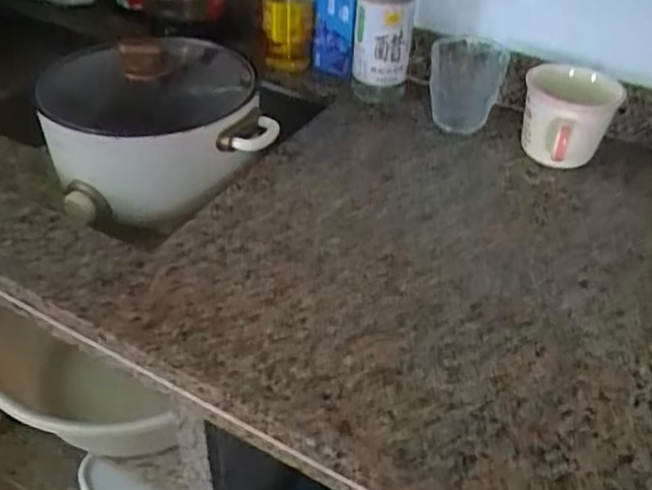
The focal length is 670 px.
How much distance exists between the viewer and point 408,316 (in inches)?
21.59

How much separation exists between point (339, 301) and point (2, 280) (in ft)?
0.912

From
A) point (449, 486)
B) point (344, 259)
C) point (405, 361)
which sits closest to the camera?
point (449, 486)

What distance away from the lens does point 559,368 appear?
51.2cm

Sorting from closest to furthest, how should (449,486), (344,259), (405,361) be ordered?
1. (449,486)
2. (405,361)
3. (344,259)

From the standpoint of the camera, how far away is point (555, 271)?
1.960 feet

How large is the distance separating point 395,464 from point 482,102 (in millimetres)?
412

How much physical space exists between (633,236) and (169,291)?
0.435 metres

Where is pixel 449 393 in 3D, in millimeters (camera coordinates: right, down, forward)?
(90, 109, 492)

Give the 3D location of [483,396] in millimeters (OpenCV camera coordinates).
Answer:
(115, 111, 493)

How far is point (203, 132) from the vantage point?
2.206 feet

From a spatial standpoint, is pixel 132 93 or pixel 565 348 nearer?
pixel 565 348

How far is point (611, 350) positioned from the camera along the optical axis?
0.526 meters

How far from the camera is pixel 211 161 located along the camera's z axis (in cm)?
72.3

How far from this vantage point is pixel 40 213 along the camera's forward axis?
62.2 cm

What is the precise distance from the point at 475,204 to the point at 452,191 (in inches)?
1.23

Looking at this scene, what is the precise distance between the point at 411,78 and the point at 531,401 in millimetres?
454

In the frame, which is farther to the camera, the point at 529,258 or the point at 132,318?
the point at 529,258

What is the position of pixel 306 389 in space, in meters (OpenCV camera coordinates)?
(-0.014, 0.104, 0.488)

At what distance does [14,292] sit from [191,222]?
0.164m

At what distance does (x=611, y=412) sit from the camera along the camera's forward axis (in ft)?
1.580

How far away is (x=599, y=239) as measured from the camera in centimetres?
63.5

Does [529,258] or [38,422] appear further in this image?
[38,422]
